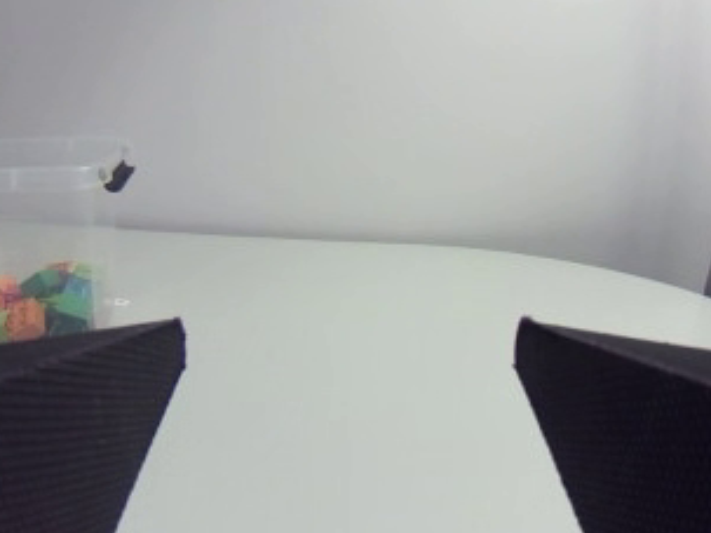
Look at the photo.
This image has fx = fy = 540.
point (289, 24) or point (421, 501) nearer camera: point (421, 501)
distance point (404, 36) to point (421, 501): 24.3 in
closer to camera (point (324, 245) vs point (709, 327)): point (709, 327)
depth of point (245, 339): 19.8 in
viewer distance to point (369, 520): 11.8 in
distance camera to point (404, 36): 27.9 in
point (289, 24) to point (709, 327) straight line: 27.0 in
